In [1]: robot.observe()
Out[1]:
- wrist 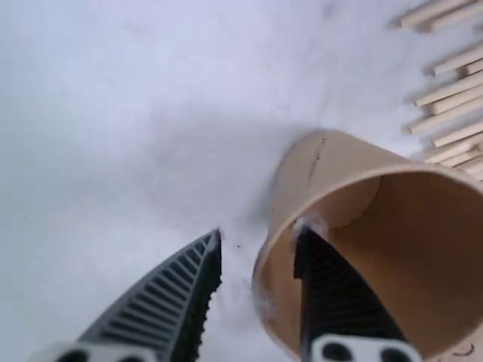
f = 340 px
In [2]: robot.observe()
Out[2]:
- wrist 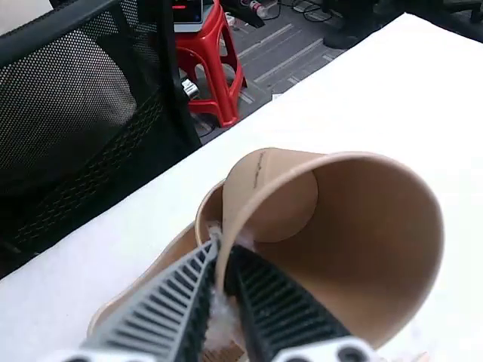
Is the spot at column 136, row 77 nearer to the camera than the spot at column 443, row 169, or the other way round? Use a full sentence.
Of the spot at column 443, row 169 and the spot at column 136, row 77, nearest the camera position is the spot at column 443, row 169.
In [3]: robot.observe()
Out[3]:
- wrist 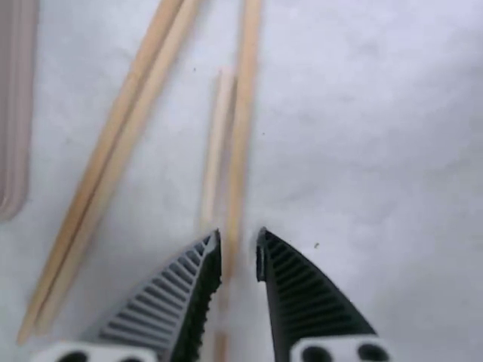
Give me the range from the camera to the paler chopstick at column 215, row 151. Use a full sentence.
Relative to the camera, the paler chopstick at column 215, row 151 sits at a depth of 5.1 inches.
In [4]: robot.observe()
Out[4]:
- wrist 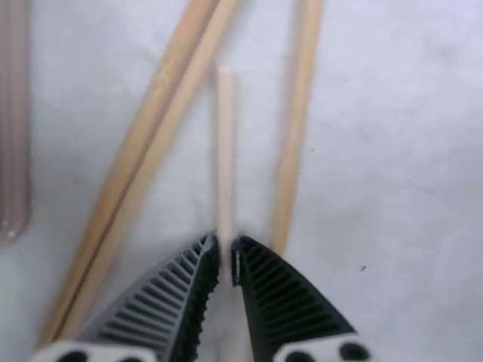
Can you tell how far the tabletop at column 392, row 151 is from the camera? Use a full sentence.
The camera's distance to the tabletop at column 392, row 151 comes out to 4.3 inches.
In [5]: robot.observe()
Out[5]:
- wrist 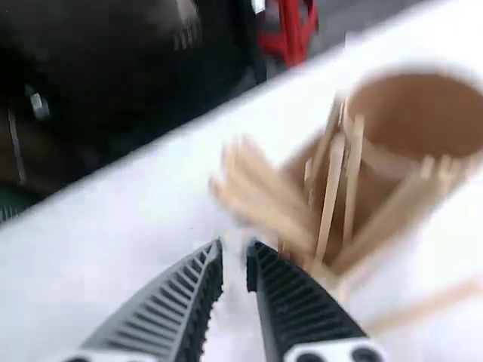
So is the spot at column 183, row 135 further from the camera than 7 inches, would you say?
yes
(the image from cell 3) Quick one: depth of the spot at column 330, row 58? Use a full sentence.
The distance from the camera to the spot at column 330, row 58 is 4.6 inches.
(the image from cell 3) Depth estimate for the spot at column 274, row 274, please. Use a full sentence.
The camera sees the spot at column 274, row 274 at a depth of 4.2 inches.
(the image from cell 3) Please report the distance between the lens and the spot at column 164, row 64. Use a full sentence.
The camera's distance to the spot at column 164, row 64 comes out to 4.8 inches.
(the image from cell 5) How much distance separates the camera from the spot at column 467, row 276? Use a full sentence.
Along the camera's viewing axis, the spot at column 467, row 276 is 10.6 inches out.
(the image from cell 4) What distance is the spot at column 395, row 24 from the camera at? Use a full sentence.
The z-distance from the camera to the spot at column 395, row 24 is 3.8 inches.
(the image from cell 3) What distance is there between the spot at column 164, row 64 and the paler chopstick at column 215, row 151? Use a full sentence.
As the crow flies, the spot at column 164, row 64 to the paler chopstick at column 215, row 151 is 1.4 inches.
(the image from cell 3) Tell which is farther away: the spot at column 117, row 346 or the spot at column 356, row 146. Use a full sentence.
Between the spot at column 117, row 346 and the spot at column 356, row 146, the object deeper in the scene is the spot at column 356, row 146.
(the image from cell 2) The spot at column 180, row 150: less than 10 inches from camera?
no
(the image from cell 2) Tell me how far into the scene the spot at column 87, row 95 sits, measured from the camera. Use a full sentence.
Looking through the camera, the spot at column 87, row 95 is about 21.2 inches away.
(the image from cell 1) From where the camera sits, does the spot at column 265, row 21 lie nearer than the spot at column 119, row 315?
no
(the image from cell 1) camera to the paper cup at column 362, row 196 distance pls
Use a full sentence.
The picture puts the paper cup at column 362, row 196 at a depth of 6.8 inches.
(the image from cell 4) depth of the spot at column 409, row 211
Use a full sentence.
Seen from the camera, the spot at column 409, row 211 lies at a depth of 4.5 inches.
